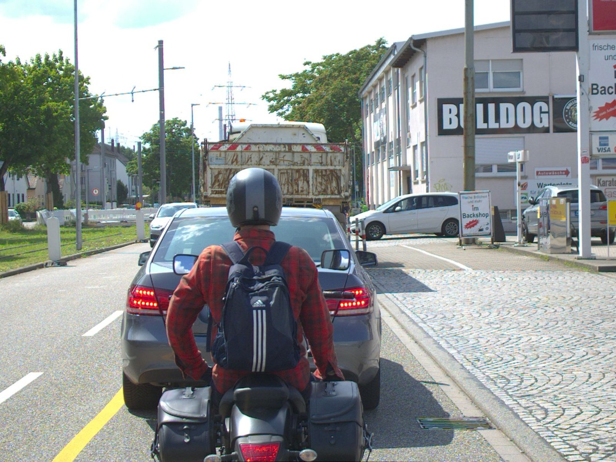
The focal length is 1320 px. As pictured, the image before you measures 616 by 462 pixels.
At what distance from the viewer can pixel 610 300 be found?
58.5 feet

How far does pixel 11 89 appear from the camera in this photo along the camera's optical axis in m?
72.4

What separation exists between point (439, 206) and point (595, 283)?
2592cm

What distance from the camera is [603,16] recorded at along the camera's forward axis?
2608 cm

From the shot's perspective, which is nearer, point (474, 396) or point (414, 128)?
point (474, 396)

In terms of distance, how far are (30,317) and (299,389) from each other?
1242 cm

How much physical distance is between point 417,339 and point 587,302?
3996 millimetres

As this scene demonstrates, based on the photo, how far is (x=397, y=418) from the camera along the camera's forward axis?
373 inches

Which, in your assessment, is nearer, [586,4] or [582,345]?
[582,345]

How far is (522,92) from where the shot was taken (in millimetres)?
50123

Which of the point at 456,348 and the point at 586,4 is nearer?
the point at 456,348

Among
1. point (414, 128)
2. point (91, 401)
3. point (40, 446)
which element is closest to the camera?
point (40, 446)

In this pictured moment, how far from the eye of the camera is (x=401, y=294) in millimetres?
20603

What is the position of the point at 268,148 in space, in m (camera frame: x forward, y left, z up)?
(22.14, 0.66, 1.39)

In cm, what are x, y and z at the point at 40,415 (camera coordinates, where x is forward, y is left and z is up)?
(951, 193, -132)

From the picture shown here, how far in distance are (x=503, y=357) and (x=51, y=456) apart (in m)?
5.61

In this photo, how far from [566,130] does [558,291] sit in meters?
31.4

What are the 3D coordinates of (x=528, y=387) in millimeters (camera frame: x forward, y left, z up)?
(10465, -1747, -1237)

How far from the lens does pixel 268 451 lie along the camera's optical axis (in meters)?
4.92

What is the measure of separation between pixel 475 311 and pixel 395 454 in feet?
30.7

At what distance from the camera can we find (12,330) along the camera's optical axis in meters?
15.7

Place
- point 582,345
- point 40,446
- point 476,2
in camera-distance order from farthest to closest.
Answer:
1. point 476,2
2. point 582,345
3. point 40,446

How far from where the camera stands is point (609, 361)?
11.7 m
